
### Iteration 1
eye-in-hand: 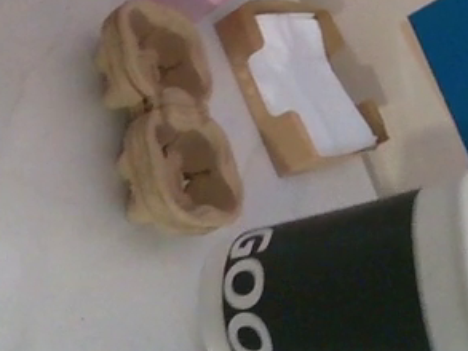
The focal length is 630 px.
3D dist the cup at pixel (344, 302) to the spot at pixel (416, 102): 740 millimetres

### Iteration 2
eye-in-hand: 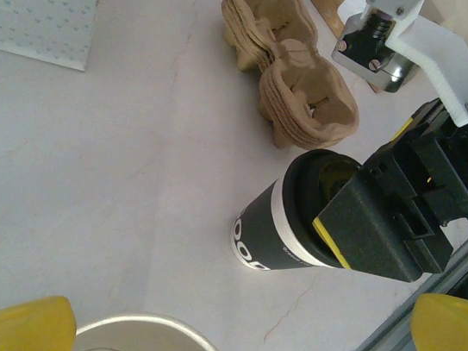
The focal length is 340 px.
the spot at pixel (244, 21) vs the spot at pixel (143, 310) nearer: The spot at pixel (143, 310)
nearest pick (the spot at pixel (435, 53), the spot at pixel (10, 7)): The spot at pixel (435, 53)
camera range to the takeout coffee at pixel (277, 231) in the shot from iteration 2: 238 millimetres
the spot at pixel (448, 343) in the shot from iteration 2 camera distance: 77 millimetres
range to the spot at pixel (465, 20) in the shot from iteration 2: 644 millimetres
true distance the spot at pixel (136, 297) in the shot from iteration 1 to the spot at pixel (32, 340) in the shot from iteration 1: 103 millimetres
